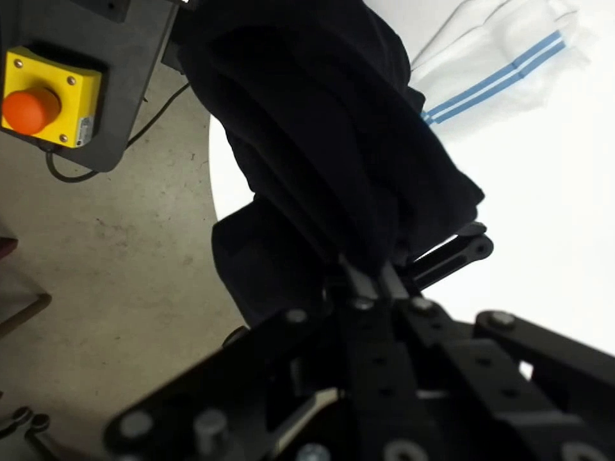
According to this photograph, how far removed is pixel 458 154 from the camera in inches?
24.25

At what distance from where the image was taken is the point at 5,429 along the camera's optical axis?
173.0cm

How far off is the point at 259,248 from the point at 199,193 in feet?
4.37

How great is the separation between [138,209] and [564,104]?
1.23 metres

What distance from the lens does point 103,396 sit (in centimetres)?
181.2

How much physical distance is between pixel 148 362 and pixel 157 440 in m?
1.83

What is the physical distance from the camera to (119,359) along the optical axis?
1.74 metres

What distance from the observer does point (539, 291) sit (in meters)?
0.74

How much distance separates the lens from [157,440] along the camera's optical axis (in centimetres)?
8.0

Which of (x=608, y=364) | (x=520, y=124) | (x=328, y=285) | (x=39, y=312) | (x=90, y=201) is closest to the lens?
(x=608, y=364)

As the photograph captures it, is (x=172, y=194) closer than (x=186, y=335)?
Yes

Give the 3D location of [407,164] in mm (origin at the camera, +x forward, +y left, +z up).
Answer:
(173, -36, 24)

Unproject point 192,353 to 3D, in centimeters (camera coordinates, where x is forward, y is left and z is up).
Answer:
(174.8, 43.5, -46.6)

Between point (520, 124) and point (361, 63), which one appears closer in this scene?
point (361, 63)

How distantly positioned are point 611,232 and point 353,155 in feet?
2.21

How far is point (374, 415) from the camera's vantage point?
0.08m

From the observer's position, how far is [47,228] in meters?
1.50

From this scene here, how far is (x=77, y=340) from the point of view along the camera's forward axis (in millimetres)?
1691

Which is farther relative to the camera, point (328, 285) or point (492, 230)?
point (492, 230)

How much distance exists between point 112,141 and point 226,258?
387 millimetres

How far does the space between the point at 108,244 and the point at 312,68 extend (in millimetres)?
1521

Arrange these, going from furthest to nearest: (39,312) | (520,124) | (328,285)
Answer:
1. (39,312)
2. (520,124)
3. (328,285)

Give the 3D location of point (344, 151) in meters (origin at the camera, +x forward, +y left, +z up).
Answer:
(0.167, -0.013, 0.028)
